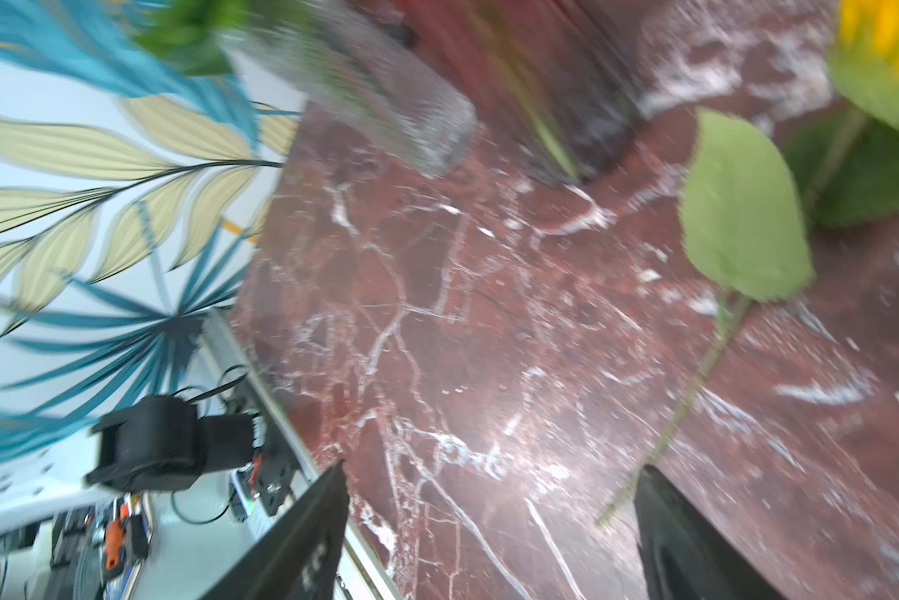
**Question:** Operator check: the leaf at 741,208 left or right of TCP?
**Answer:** right

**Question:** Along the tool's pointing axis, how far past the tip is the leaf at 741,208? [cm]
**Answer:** 10.8

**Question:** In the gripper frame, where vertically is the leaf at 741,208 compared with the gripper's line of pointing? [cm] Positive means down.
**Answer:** -3.6

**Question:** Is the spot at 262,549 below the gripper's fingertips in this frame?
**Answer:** yes

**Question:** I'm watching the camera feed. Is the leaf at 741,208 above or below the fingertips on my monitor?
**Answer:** above

